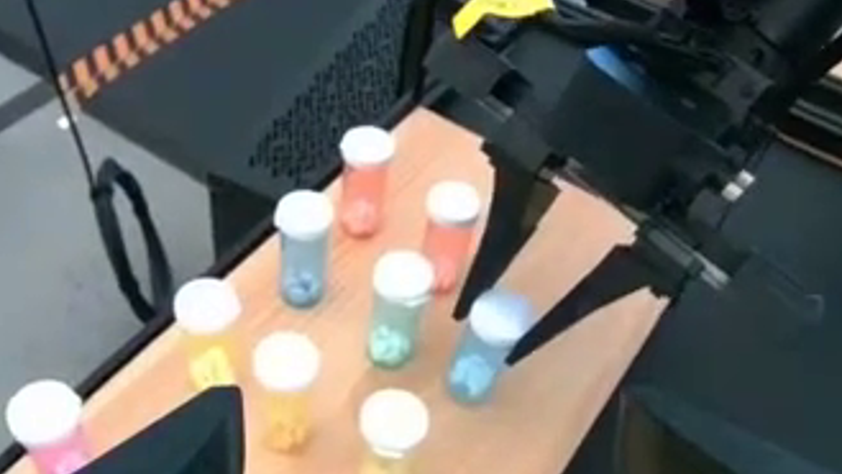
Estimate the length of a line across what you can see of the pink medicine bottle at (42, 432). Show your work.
Physical size ≈ 2.5 cm
Endpoints: (21, 445), (81, 410)
Size in pixels = √((81 - 21)² + (445 - 410)²) = 69 px
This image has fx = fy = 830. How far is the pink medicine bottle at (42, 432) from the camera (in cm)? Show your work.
Distance from the camera = focal length × physical size / size in pixels = 830 × 2.5 / 69 = 30.1 cm
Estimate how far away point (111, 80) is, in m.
1.923
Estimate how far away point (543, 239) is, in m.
0.475
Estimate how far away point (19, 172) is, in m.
1.725
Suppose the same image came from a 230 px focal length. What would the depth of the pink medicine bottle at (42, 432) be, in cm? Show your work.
Distance from the camera = focal length × physical size / size in pixels = 230 × 2.5 / 69 = 8.3 cm
